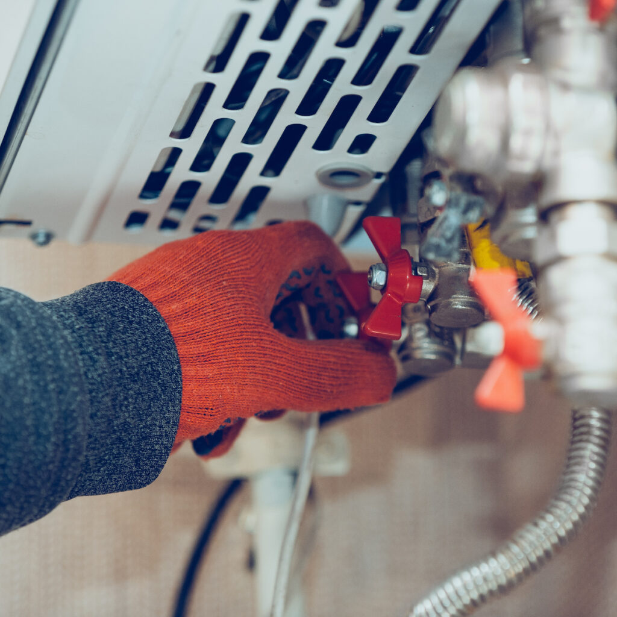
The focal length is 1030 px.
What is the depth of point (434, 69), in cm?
49.1
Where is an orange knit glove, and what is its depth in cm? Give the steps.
Position in the image: (244, 330)
Edge pixels: (146, 256), (380, 402)
Apparent size = √((380 - 146)² + (402 - 256)²) = 276 px
Actual size ≈ 14.6 cm
Distance = focal length · actual size / apparent size = 1030 · 14.6 / 276 = 54.5 cm
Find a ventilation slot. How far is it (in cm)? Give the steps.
Position in the image: (226, 43)
Edge pixels: (210, 72), (243, 13)
Apparent size = √((243 - 210)² + (72 - 13)²) = 68 px
Actual size ≈ 3.2 cm
Distance = focal length · actual size / apparent size = 1030 · 3.2 / 68 = 48.5 cm
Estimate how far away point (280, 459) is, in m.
0.710
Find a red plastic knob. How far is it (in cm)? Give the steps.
Position in the image: (515, 342)
Edge pixels: (500, 270), (511, 411)
Apparent size = √((511 - 500)² + (411 - 270)²) = 141 px
Actual size ≈ 5.7 cm
Distance = focal length · actual size / apparent size = 1030 · 5.7 / 141 = 41.6 cm
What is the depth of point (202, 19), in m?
0.461
